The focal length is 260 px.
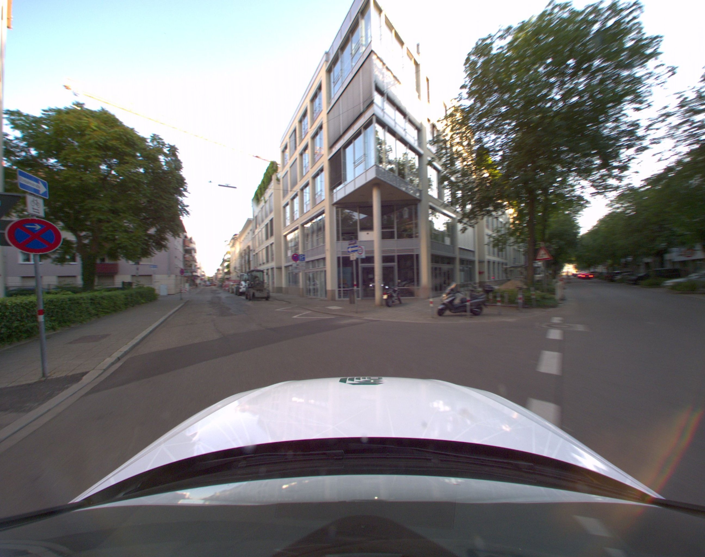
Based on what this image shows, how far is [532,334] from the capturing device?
7020mm

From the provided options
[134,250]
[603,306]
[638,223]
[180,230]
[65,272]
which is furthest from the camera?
[65,272]

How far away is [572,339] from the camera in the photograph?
6279 millimetres

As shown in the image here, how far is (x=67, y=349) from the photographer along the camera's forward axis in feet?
21.5

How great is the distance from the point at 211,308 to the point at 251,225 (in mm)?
37741

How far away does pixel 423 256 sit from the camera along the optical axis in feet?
58.1

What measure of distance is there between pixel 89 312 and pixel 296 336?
1017 cm

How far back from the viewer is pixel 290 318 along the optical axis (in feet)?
36.5

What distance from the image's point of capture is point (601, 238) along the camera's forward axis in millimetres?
41886

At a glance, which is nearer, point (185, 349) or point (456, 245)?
point (185, 349)

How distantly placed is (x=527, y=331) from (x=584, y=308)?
24.3 feet

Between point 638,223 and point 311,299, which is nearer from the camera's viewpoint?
point 311,299

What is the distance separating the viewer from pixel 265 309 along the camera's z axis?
14888 millimetres

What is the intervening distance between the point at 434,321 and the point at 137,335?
10.0m

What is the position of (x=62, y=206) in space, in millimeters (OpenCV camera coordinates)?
(-20343, -4778, 18191)

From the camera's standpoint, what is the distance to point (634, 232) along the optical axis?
2930cm

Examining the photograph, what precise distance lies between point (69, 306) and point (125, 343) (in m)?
4.37

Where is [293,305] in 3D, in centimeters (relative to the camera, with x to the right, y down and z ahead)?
(-411, 180, 1699)

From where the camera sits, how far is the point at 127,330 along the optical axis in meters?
9.16

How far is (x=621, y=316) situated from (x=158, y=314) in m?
20.8

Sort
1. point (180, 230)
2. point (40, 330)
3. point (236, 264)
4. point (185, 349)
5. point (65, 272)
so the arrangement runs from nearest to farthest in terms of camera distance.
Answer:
point (185, 349) < point (40, 330) < point (180, 230) < point (65, 272) < point (236, 264)

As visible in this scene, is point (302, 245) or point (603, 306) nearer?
point (603, 306)

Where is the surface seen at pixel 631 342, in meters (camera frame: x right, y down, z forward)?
(6.11, 1.44, 5.89)
